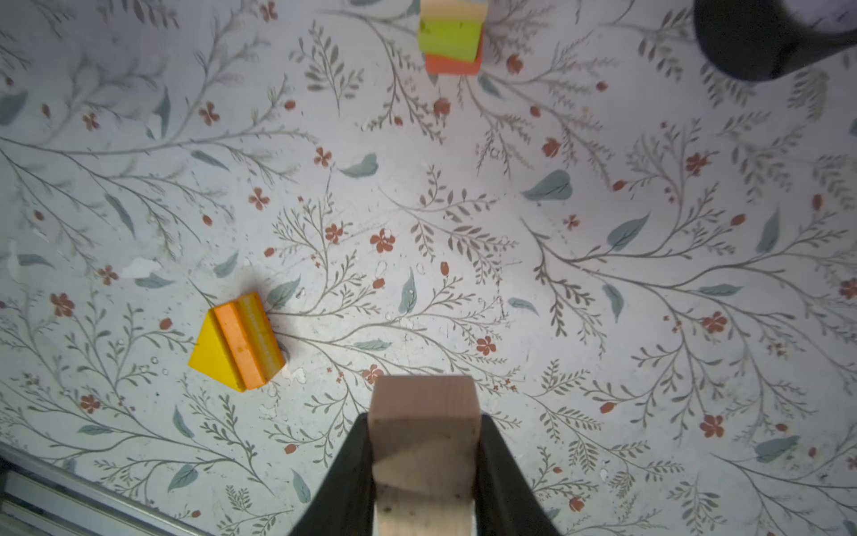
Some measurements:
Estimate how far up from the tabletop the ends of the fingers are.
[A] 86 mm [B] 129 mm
[B]

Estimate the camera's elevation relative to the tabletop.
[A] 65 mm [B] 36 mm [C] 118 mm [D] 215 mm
[D]

